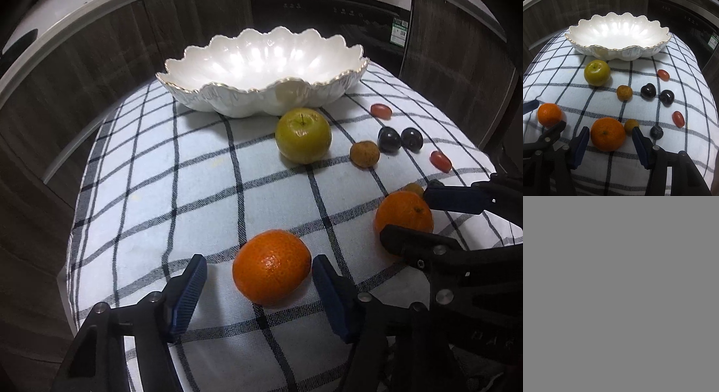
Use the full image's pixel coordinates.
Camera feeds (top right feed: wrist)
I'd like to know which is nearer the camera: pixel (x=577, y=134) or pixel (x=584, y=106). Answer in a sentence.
Comparing pixel (x=577, y=134) with pixel (x=584, y=106), the nearer to the camera is pixel (x=577, y=134).
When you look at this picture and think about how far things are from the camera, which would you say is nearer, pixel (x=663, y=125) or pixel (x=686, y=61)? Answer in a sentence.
Comparing how far pixel (x=663, y=125) and pixel (x=686, y=61) are from the camera, the nearer is pixel (x=663, y=125).
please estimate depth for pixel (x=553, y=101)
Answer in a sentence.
From the lens, pixel (x=553, y=101) is about 16.1 cm away.
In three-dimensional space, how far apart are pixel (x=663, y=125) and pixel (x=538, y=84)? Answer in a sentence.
The real-world distance between pixel (x=663, y=125) and pixel (x=538, y=84) is approximately 28.9 cm.
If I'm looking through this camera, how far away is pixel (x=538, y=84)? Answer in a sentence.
The camera depth at pixel (x=538, y=84) is 18.0 cm.
